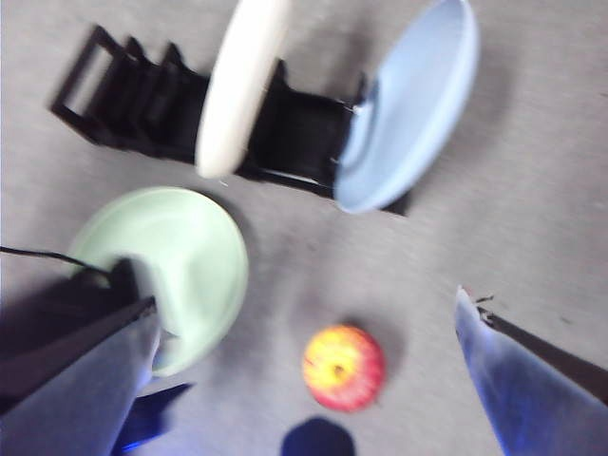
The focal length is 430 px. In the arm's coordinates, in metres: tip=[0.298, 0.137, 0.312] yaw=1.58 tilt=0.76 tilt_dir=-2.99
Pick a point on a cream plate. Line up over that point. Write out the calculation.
Cream plate: pixel (238, 86)
Spot straight below the gripper: (347, 365)
Error right in the image: about -0.071 m
Error up in the image: about 0.192 m
Image right, in the arm's axes = (cos(yaw), sin(yaw)) = (cos(1.58), sin(1.58)) = (-0.009, 1.000)
Image up, in the arm's axes = (-sin(yaw), cos(yaw)) = (-1.000, -0.009)
Move = error right * image right + error up * image up = -0.071 * (-0.009, 1.000) + 0.192 * (-1.000, -0.009) = (-0.191, -0.073) m
Goal = tip + move = (0.298, 0.137) + (-0.191, -0.073) = (0.107, 0.064) m
Distance to move = sqrt((-0.191)^2 + (-0.073)^2) = 0.204 m
Lined up before the move (within 0.02 m)? 0.204 >= 0.02, so no
